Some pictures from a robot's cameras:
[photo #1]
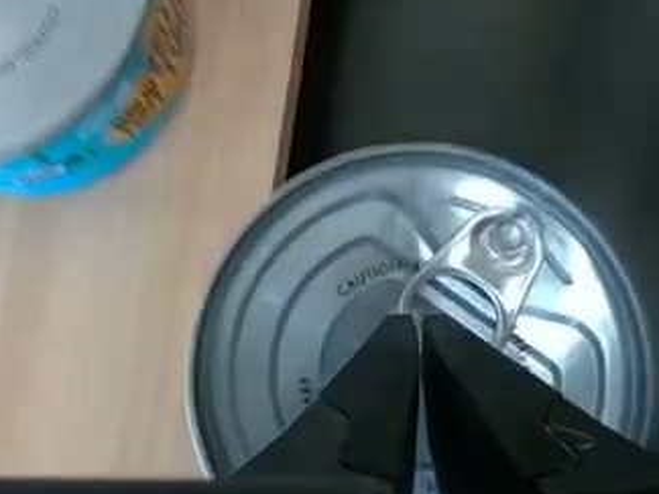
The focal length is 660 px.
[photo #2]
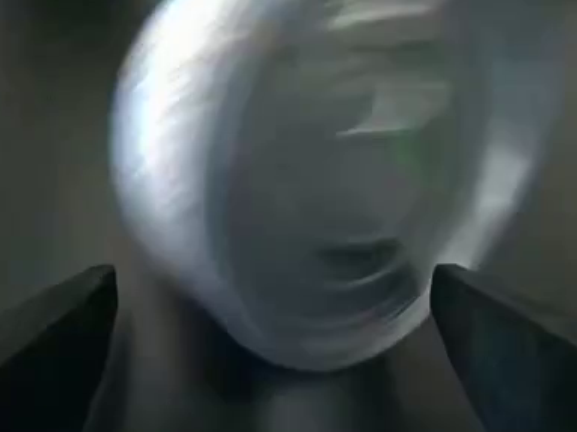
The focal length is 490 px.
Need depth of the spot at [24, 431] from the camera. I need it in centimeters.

Around 6.6 cm

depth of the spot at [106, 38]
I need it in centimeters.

Around 15.3 cm

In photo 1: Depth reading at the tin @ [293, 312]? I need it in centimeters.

Around 13.2 cm

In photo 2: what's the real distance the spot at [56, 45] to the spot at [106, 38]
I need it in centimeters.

Around 1.6 cm

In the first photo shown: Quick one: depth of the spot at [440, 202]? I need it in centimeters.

Around 13.0 cm

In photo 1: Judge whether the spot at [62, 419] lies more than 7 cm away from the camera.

Yes

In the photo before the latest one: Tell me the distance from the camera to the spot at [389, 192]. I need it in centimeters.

Around 13.1 cm

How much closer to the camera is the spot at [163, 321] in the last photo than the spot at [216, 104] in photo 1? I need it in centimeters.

4.6 cm

